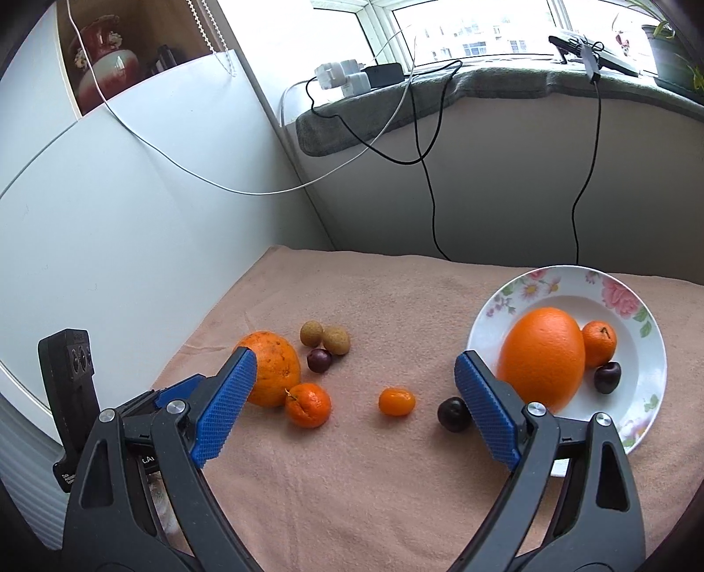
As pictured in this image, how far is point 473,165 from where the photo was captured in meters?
0.328

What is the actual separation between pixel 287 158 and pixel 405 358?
0.443m

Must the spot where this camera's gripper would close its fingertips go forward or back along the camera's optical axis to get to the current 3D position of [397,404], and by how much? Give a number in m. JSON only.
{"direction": "forward", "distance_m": 0.058}

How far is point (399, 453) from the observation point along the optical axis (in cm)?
17.1

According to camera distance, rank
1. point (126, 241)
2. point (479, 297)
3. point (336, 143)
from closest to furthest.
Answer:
point (479, 297), point (126, 241), point (336, 143)

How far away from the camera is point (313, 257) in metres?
0.411

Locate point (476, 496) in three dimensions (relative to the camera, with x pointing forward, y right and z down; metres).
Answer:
(0.124, 0.082, 0.147)

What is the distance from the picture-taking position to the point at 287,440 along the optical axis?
0.207 m

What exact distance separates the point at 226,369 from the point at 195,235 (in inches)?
13.65

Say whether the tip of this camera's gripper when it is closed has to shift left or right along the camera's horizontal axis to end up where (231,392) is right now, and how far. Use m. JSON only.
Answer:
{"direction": "left", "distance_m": 0.046}

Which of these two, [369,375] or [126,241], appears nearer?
[369,375]

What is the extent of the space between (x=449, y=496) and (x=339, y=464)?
90 millimetres

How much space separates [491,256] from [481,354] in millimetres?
290

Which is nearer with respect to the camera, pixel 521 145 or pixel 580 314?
pixel 580 314

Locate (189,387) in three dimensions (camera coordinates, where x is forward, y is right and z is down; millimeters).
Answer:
(208, -156, 104)

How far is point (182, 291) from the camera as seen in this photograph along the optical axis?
0.351 m

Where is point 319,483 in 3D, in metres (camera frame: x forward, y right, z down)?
(0.167, -0.028, 0.162)

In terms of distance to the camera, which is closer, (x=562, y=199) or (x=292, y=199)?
(x=562, y=199)

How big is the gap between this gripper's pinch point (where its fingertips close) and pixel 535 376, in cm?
10.5

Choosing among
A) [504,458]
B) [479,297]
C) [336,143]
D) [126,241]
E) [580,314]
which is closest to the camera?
[504,458]

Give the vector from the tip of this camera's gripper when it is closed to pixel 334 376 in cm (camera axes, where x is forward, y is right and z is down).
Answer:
(11.8, -2.0, 5.8)

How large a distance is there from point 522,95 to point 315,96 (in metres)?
0.381

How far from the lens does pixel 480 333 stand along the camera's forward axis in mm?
190

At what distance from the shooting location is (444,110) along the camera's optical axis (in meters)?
0.294

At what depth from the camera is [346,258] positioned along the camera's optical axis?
0.374 meters

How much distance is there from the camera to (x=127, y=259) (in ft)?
0.892

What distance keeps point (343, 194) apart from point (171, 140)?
1.065 feet
